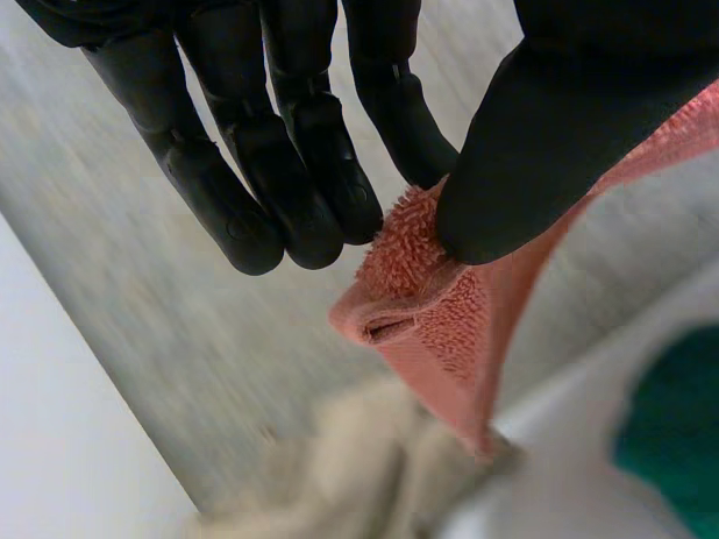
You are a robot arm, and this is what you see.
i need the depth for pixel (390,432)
It's about 0.423 m away.
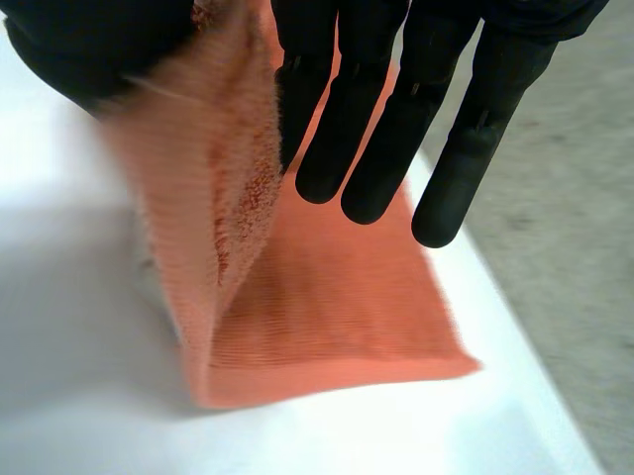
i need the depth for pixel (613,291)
It's about 0.487 m away.
